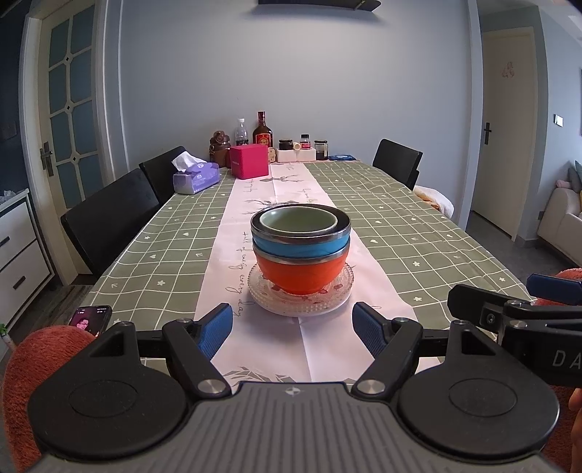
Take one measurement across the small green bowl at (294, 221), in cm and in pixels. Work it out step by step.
Actual size ~ 9.8 cm
Opposite edges: (259, 220), (337, 220)
Size in the image = 337 - 259 = 78 px
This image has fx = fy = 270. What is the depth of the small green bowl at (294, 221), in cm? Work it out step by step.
Distance = focal length * actual size / size in the image = 270 * 9.8 / 78 = 33.9 cm
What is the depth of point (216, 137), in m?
1.15
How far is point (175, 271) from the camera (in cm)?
44.0
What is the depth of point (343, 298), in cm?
35.2
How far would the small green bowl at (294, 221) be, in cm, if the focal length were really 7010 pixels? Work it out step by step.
Distance = focal length * actual size / size in the image = 7010 * 9.8 / 78 = 880.7 cm
